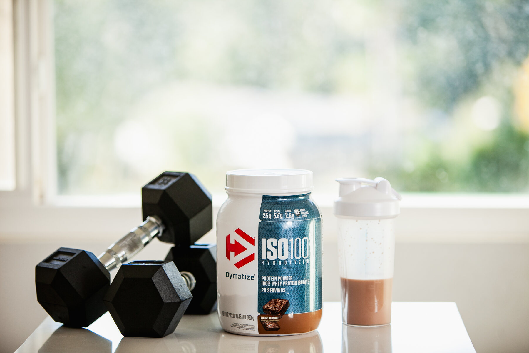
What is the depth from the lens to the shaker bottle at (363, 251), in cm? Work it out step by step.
Edges: (367, 179), (367, 325)
Physical span across the line of sight ≈ 20.8 cm
Span in the image = 325 - 179 = 146 px
Focal length ≈ 1350 px
Depth = focal length × physical span / span in the image = 1350 × 20.8 / 146 = 192.3 cm
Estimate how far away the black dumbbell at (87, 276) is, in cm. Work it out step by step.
Edges: (35, 265), (214, 265)
Physical span across the line of sight ≈ 26.2 cm
Span in the image = 214 - 35 = 179 px
Depth = focal length × physical span / span in the image = 1350 × 26.2 / 179 = 197.6 cm
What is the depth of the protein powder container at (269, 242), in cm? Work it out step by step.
Edges: (269, 169), (269, 334)
Physical span across the line of sight ≈ 22.5 cm
Span in the image = 334 - 169 = 165 px
Depth = focal length × physical span / span in the image = 1350 × 22.5 / 165 = 184.1 cm
